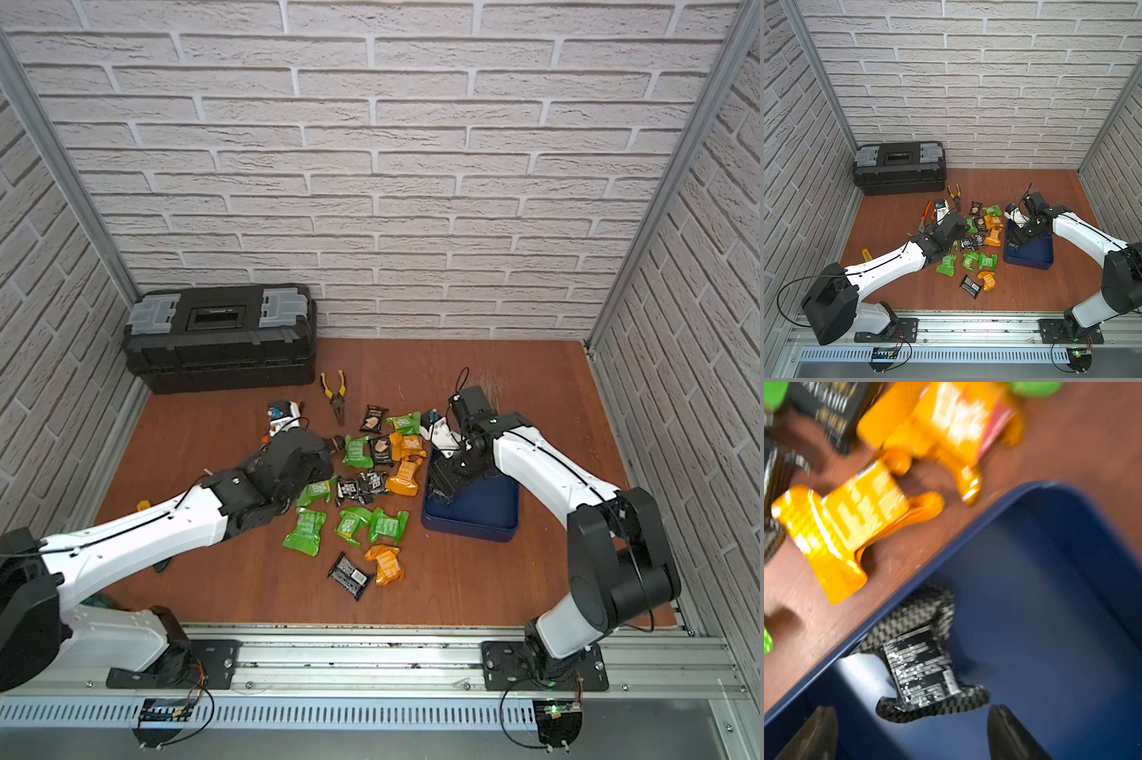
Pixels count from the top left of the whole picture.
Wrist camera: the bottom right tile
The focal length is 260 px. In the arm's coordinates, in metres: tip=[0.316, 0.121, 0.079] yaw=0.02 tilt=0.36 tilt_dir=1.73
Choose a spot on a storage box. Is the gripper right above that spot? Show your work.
Storage box: pixel (1054, 629)
Where the gripper would land: (921, 668)
Gap right in the picture ≈ 0.080 m
Gap up in the picture ≈ 0.014 m
Picture right, in the arm's axes = (cos(yaw), sin(yaw)) = (cos(0.02), sin(0.02)) = (1.000, 0.020)
Picture up, in the arm's axes = (-sin(yaw), cos(yaw)) = (-0.020, 1.000)
Move = gap right × picture right + gap up × picture up = 0.080 × (1.000, 0.020) + 0.014 × (-0.020, 1.000) = (0.080, 0.016) m
Target = tip + move = (0.316, 0.121) + (0.080, 0.016) = (0.396, 0.137) m
Length of the move = √(0.080² + 0.016²) = 0.082 m
Lined up (within 0.02 m)? 0.082 ≥ 0.02, so no
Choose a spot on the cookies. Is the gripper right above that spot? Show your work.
Cookies: pixel (852, 526)
Where the gripper would land: (921, 668)
Gap right in the picture ≈ -0.040 m
Gap up in the picture ≈ 0.072 m
Picture right, in the arm's axes = (cos(yaw), sin(yaw)) = (cos(0.02), sin(0.02)) = (1.000, 0.020)
Picture up, in the arm's axes = (-sin(yaw), cos(yaw)) = (-0.020, 1.000)
Move = gap right × picture right + gap up × picture up = -0.040 × (1.000, 0.020) + 0.072 × (-0.020, 1.000) = (-0.041, 0.071) m
Target = tip + move = (0.316, 0.121) + (-0.041, 0.071) = (0.275, 0.192) m
Length of the move = √((-0.041)² + 0.071²) = 0.082 m
Lined up (within 0.02 m)? 0.082 ≥ 0.02, so no
